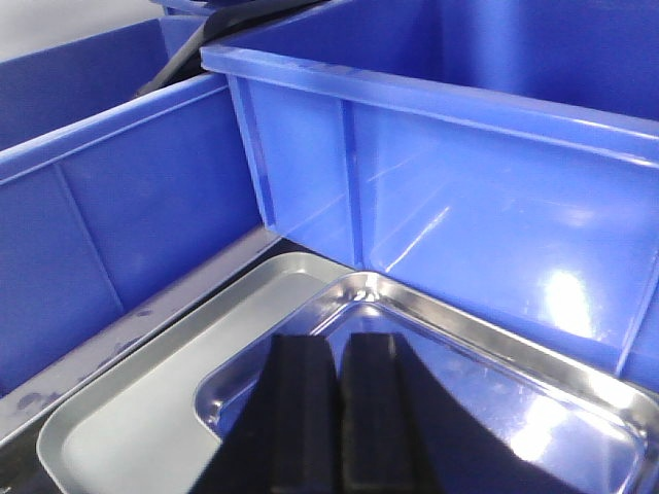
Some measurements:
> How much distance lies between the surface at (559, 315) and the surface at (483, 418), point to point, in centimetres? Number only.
8.3
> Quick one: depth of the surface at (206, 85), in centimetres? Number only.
42.5
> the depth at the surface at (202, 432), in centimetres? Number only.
34.4
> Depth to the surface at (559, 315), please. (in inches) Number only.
13.1
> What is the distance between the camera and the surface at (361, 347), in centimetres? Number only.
9.9
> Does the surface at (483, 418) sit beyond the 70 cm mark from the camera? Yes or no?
No
